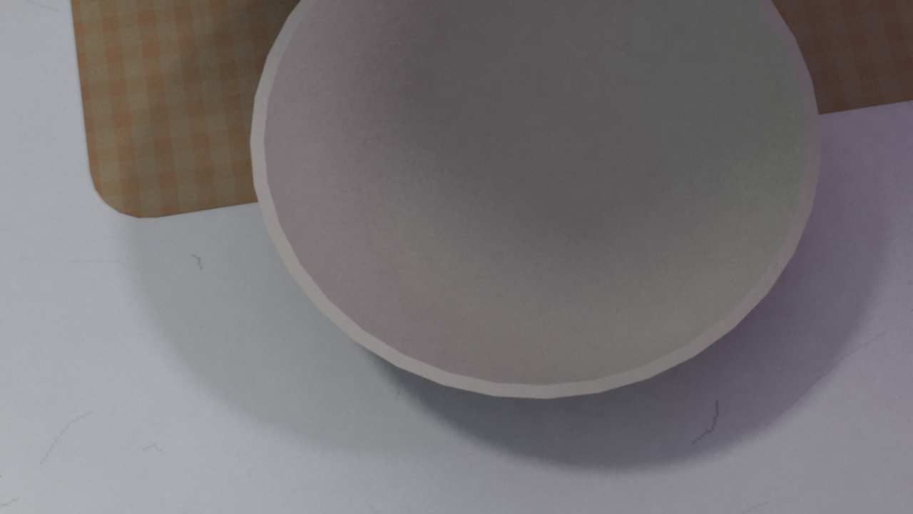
Q: How far is it from the bowl seen at (536, 180) over to the spot at pixel (850, 473) in inches? Just the number.
A: 3.9
Q: Estimate how far from the lens the bowl seen at (536, 180) is. [inches] Just the number.
A: 22.4
Q: Work out how far the spot at pixel (462, 148) is from the camera's viewpoint. [inches] Just the number.
A: 22.6
Q: What's the distance from my viewpoint to the spot at pixel (813, 146) in inches? Just the number.
A: 21.3
Q: Check whether the distance from the camera to the spot at pixel (333, 71) exceeds 12 in. Reply YES or NO.
A: YES
Q: Find the distance between the spot at pixel (668, 294) and the spot at pixel (277, 163). [inches] Just the number.
A: 3.6
